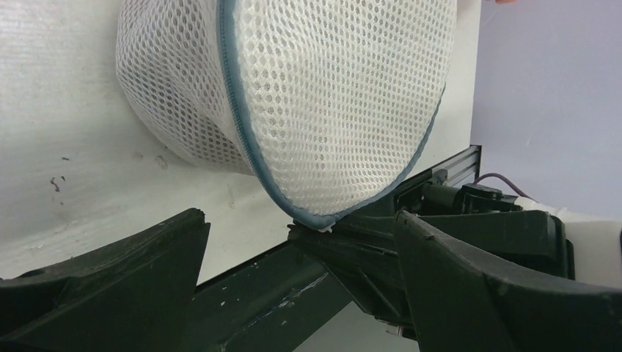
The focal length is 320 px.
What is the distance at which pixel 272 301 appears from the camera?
13.10 inches

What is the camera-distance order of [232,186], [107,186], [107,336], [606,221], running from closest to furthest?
1. [107,336]
2. [606,221]
3. [107,186]
4. [232,186]

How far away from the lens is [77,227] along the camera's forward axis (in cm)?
19.6

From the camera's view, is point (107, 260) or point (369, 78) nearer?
point (107, 260)

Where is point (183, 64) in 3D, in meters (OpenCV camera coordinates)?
(-0.060, -0.055, 0.150)

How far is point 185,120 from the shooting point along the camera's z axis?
18.0 centimetres

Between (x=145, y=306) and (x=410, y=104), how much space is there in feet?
0.553

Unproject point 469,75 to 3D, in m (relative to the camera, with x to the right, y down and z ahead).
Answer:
(0.331, -0.215, 0.650)

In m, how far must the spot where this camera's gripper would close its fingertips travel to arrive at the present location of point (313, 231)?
0.023

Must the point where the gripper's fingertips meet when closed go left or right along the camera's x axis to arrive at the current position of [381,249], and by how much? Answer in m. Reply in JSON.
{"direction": "right", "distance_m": 0.043}

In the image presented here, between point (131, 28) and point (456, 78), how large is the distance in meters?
0.583

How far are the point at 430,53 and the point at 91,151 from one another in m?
0.216

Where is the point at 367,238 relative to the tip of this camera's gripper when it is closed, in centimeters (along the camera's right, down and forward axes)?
(3.6, 1.4, 1.7)

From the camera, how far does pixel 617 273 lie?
0.135m

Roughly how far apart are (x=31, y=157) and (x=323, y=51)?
0.171 metres

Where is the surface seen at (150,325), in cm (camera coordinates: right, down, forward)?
(-5.0, 4.6, 9.9)

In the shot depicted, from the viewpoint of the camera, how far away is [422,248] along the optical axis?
4.35 inches

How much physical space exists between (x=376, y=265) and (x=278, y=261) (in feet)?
0.624

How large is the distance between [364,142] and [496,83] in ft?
2.215

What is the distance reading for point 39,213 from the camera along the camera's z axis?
0.594 feet

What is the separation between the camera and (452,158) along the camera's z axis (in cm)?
65.5

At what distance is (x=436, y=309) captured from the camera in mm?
98

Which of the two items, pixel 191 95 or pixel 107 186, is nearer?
pixel 191 95

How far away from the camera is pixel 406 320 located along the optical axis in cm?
17.7

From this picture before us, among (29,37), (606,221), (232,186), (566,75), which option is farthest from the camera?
(566,75)

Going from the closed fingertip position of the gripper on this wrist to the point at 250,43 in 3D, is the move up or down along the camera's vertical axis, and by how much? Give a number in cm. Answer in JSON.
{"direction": "up", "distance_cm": 6.5}

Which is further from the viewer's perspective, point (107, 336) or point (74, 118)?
point (74, 118)
